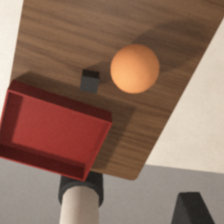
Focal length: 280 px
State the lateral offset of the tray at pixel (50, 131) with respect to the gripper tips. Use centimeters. left: 5.6
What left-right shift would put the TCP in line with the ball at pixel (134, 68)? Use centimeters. right: 6.7
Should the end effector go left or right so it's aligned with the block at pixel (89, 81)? right
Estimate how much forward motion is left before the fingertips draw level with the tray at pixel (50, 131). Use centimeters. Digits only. 32.9
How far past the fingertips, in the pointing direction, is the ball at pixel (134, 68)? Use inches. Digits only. 10.3
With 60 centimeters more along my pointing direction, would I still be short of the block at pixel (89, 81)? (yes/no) No
